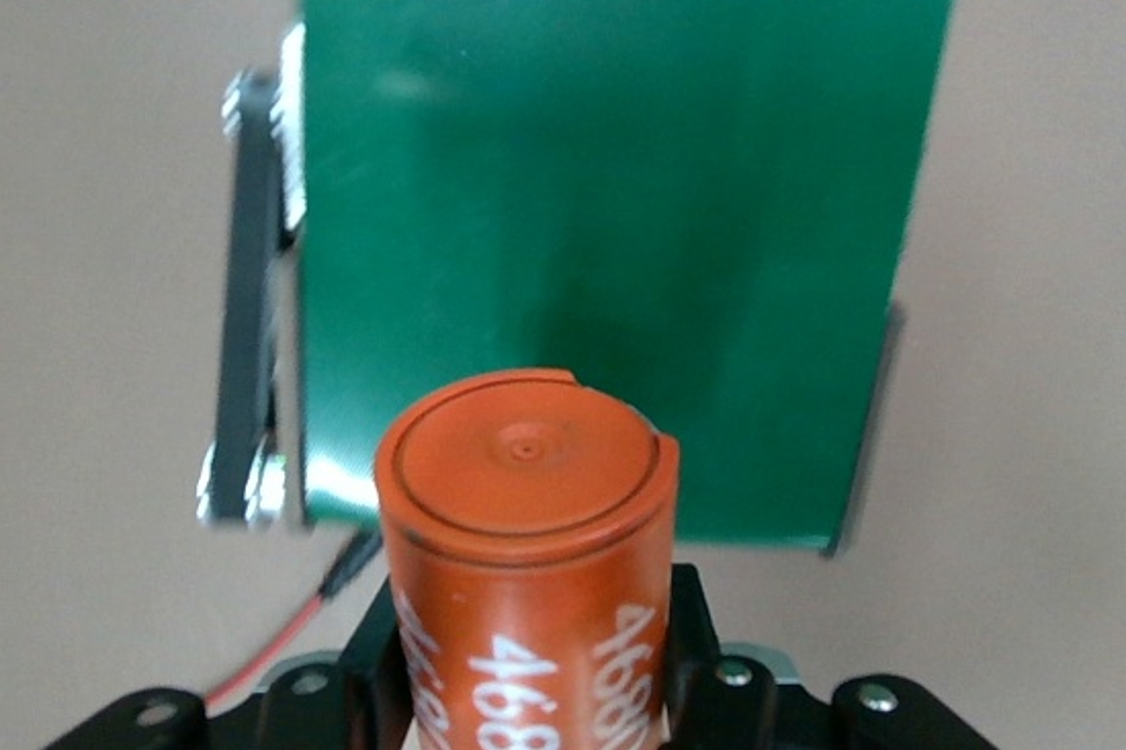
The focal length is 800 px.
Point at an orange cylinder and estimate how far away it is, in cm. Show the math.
Pixel: (527, 488)
Opposite edges: (392, 579), (668, 579)
Apparent span = 668 − 392 = 276 px
Physical span ≈ 4.0 cm
Distance = focal length × physical span ÷ apparent span = 800 × 4.0 ÷ 276 = 11.6 cm
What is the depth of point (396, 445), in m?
0.12
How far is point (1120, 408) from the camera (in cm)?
29.3
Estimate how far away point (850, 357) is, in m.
0.20
